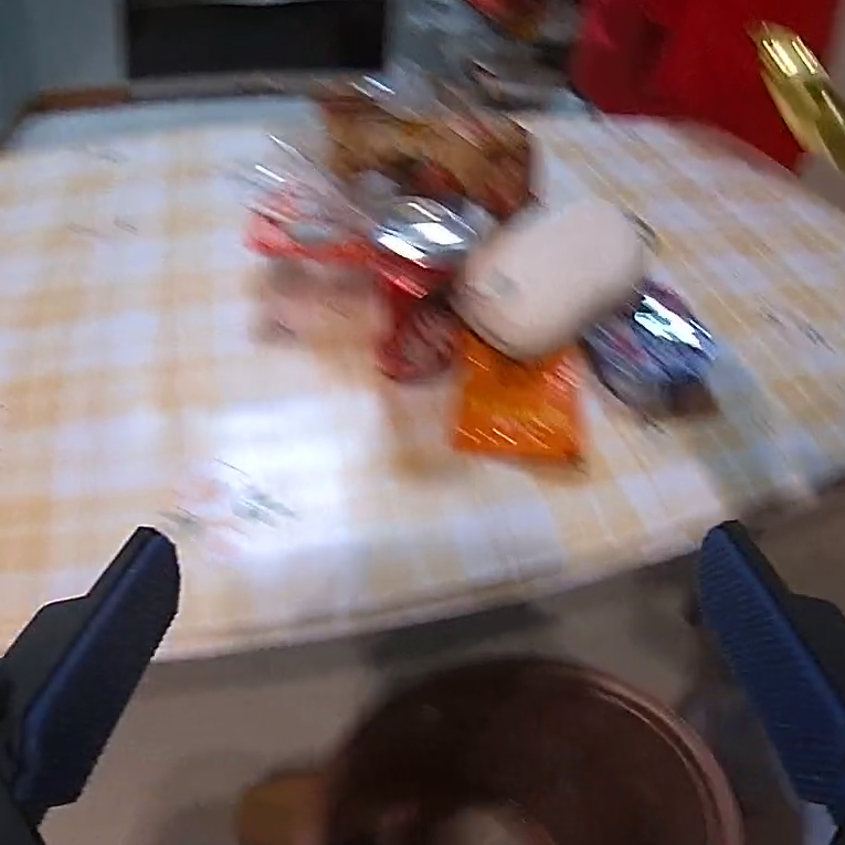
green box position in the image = Green box not visible
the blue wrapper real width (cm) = 9.4
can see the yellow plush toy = False
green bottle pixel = Green bottle not found
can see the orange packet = True
